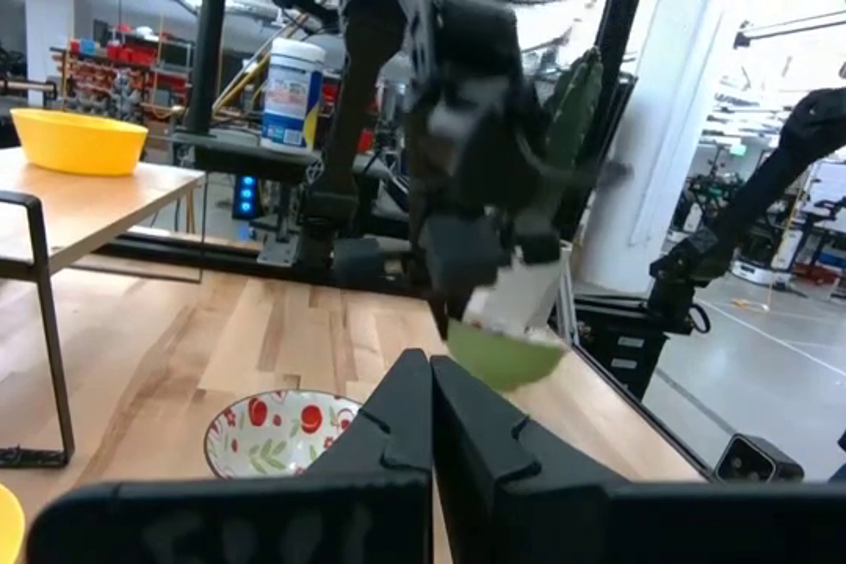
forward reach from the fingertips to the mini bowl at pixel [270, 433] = 186 millimetres
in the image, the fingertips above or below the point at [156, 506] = above
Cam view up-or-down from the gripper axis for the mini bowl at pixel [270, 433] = down
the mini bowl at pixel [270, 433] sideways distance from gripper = left by 89 millimetres
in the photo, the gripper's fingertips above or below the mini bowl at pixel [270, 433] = above
